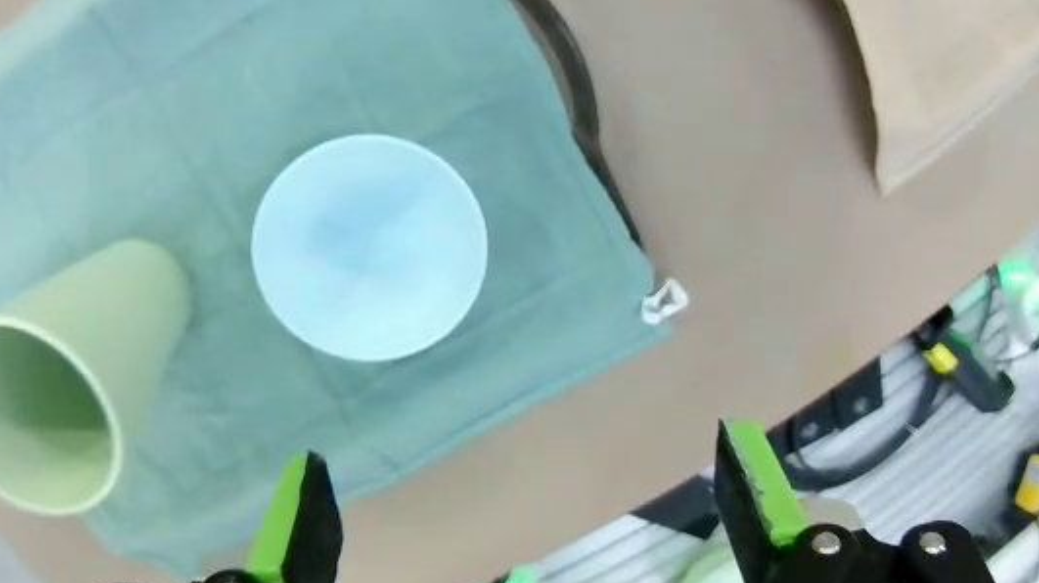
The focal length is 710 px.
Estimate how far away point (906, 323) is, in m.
0.461
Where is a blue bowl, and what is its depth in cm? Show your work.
Position in the image: (370, 247)
Endpoints: (251, 247), (488, 247)
Size in pixels = 488 - 251 = 237 px
Actual size ≈ 11.5 cm
Depth = focal length · actual size / size in pixels = 710 · 11.5 / 237 = 34.5 cm
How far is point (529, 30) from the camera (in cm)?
37.0
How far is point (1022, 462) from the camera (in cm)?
72.0
